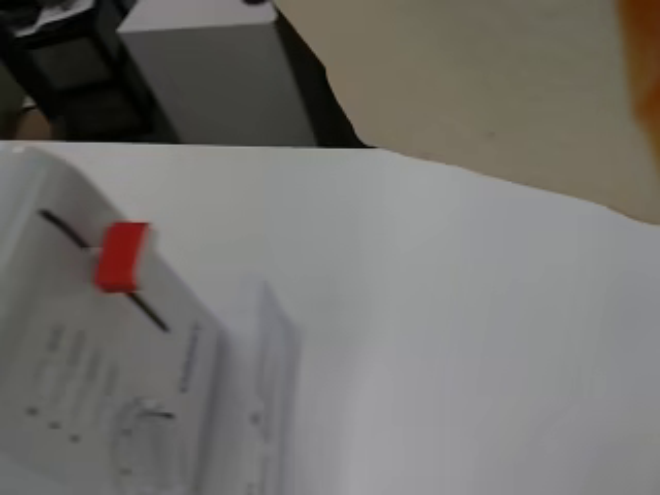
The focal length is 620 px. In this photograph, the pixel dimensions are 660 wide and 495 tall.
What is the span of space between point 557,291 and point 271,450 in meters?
0.223

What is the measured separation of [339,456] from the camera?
40.3 centimetres

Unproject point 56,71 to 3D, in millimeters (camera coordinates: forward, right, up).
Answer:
(2019, -883, 565)

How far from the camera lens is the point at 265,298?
1.502 ft

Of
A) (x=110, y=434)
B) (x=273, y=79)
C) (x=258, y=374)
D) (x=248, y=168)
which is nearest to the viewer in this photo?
(x=110, y=434)

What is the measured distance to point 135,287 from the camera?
29.4cm

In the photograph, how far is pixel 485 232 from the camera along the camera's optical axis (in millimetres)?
482

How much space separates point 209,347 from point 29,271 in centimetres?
16.1

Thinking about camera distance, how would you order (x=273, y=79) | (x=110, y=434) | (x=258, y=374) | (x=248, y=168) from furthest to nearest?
(x=273, y=79) > (x=248, y=168) > (x=258, y=374) > (x=110, y=434)

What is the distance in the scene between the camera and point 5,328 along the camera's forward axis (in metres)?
0.245

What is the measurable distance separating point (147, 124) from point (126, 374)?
6.049ft

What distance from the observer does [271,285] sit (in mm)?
498

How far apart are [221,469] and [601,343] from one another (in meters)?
0.252

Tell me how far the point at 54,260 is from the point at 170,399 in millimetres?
114

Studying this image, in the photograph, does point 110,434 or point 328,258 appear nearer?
point 110,434

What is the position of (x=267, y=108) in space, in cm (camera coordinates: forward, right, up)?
(163.0, -17.1, 36.3)

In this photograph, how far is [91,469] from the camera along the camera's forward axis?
0.283 meters

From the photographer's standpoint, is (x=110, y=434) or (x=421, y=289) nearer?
(x=110, y=434)

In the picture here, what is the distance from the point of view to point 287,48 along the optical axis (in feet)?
4.858

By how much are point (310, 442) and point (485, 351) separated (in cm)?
13.2

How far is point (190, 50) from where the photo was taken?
151.9 cm

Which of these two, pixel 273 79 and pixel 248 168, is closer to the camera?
pixel 248 168

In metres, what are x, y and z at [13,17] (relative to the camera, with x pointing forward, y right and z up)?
(1.900, -0.964, 0.696)
